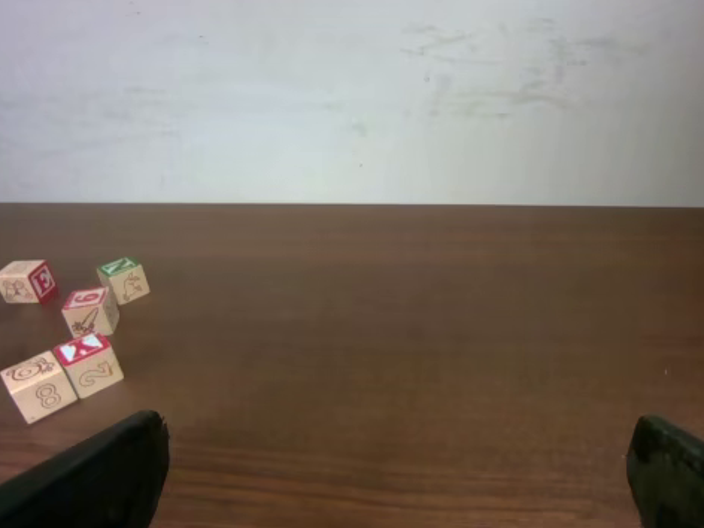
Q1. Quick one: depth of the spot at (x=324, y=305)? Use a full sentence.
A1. The distance between the lens and the spot at (x=324, y=305) is 44.2 cm.

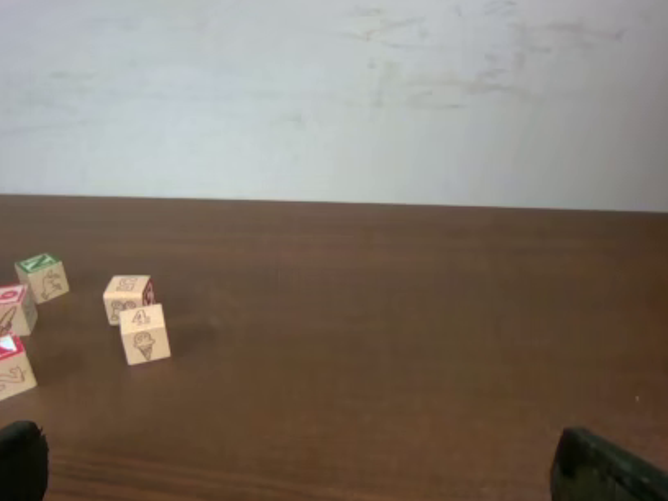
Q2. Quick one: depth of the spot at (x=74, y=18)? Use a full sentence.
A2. The distance between the lens and the spot at (x=74, y=18) is 55.6 cm.

